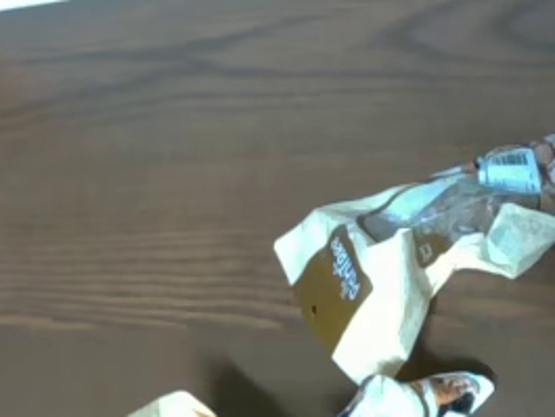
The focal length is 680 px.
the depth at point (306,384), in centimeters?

46.4 centimeters

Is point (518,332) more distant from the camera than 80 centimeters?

No

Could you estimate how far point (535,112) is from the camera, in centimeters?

48.6 centimeters

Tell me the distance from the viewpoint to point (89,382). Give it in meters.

0.537 meters

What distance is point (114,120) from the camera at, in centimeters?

65.3 centimeters

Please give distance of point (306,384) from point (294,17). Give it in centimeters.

33.0 centimeters

